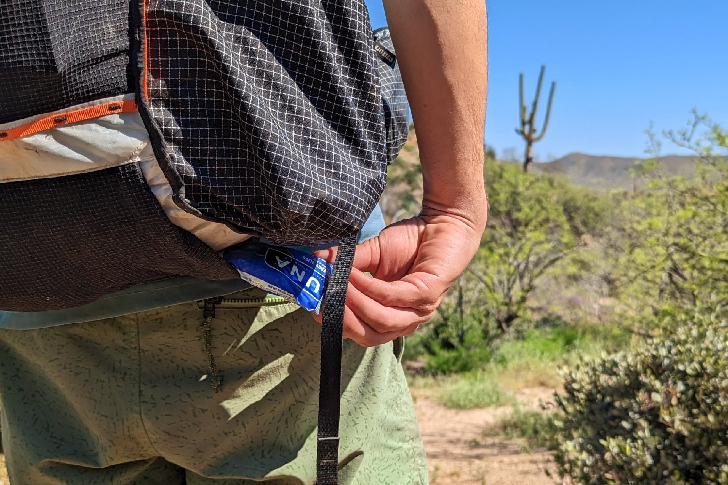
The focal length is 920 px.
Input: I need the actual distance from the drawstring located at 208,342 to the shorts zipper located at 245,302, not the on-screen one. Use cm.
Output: ~4.3 cm
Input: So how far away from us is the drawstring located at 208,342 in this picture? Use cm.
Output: ~72.5 cm
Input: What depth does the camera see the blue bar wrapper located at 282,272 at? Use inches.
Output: ~24.9 in
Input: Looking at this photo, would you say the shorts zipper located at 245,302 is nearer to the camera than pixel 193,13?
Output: no
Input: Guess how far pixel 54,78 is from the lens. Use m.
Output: ~0.563 m
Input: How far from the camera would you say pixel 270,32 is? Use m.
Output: ~0.587 m
